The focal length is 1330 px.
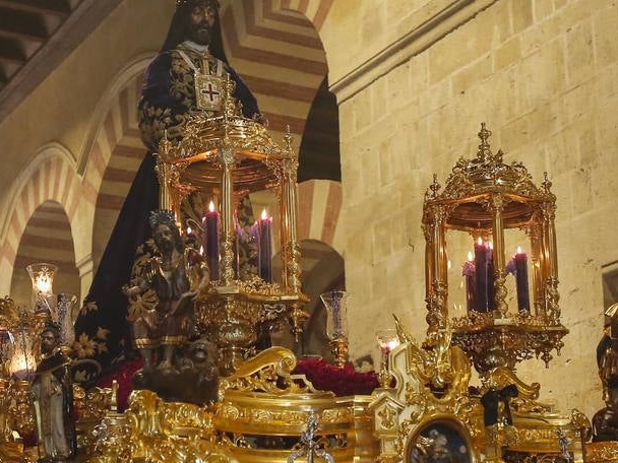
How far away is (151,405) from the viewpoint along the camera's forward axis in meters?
2.98

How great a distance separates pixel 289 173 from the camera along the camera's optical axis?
4101 millimetres

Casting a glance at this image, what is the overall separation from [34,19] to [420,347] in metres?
7.55

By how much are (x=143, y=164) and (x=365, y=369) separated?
1.54m

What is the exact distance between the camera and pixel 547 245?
4107 millimetres

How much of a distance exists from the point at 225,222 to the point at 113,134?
579 cm

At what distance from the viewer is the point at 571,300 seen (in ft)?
16.5

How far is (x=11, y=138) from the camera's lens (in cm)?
1131

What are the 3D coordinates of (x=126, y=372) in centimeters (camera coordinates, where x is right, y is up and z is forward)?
(-56, -43, 405)

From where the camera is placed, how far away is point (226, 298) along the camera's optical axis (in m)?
3.55

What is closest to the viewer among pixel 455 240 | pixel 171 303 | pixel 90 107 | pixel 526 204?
pixel 171 303

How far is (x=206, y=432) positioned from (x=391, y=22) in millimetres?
3804

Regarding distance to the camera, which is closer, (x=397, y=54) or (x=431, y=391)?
(x=431, y=391)

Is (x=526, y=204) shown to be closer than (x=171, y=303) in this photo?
No

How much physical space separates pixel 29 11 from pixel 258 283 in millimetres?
6836

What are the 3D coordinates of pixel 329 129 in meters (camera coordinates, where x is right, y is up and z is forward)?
(0.17, 0.81, 10.67)

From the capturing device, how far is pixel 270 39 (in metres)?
8.13

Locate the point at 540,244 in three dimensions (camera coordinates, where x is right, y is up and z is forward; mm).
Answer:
(711, -40, 4110)

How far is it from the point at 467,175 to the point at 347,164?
2500mm

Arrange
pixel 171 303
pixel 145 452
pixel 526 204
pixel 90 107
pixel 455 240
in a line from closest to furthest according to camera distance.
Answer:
1. pixel 145 452
2. pixel 171 303
3. pixel 526 204
4. pixel 455 240
5. pixel 90 107

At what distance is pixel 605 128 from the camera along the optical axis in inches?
199

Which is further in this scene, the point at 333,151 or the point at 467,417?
the point at 333,151

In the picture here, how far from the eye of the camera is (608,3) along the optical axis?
5.19 meters
